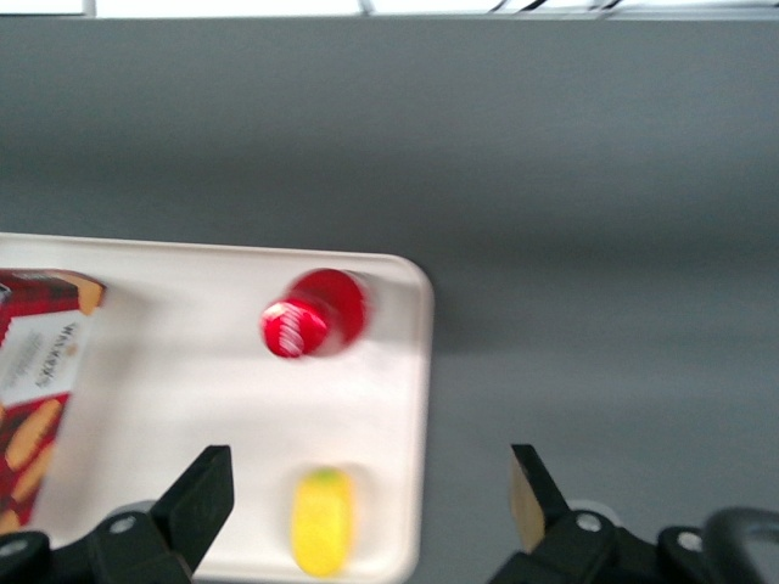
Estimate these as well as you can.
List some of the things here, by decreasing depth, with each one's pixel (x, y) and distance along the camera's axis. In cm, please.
white tray: [175, 364], 38.2 cm
yellow plastic fruit: [323, 517], 33.6 cm
red cookie box: [46, 316], 32.3 cm
red bottle: [323, 312], 23.9 cm

